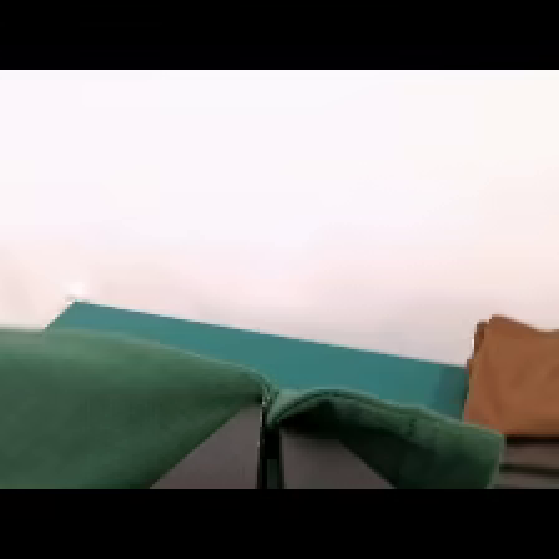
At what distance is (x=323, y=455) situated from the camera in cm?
11.7

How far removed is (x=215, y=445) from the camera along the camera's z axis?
12.3cm

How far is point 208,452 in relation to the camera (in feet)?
0.390

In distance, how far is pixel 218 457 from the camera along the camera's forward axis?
0.117m

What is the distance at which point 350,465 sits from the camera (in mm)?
112
